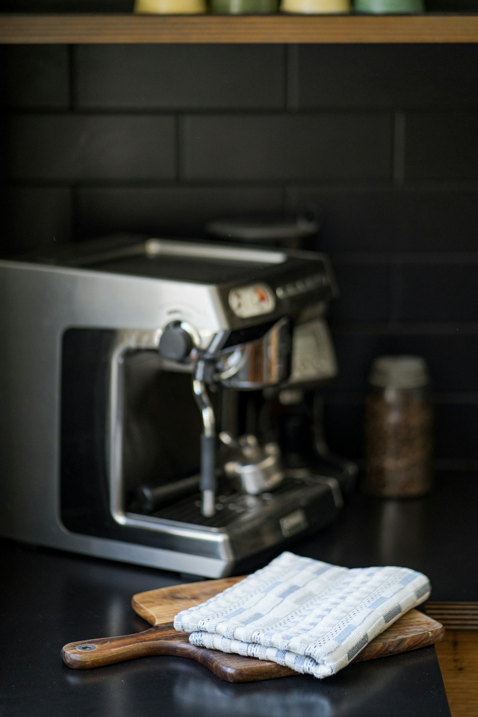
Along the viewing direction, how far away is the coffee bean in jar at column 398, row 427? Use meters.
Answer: 1.72 m.
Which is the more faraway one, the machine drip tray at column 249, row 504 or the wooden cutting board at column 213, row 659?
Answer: The machine drip tray.
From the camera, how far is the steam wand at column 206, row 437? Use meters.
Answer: 1.47 m.
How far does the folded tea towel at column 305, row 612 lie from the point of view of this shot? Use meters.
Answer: 1.35 m.
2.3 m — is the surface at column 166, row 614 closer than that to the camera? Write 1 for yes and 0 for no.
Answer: 1
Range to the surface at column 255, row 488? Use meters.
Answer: 1.59 m.
